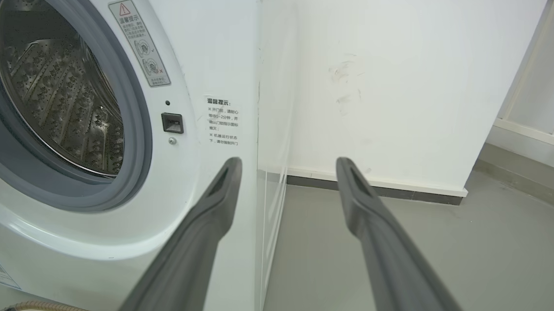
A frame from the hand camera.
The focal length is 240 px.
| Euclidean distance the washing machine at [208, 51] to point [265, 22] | 5.5 centimetres. |
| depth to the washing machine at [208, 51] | 21.1 centimetres. |
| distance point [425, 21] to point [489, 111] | 37.8 centimetres. |
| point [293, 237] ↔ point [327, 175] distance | 31.2 centimetres. |
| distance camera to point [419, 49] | 72.6 centimetres. |
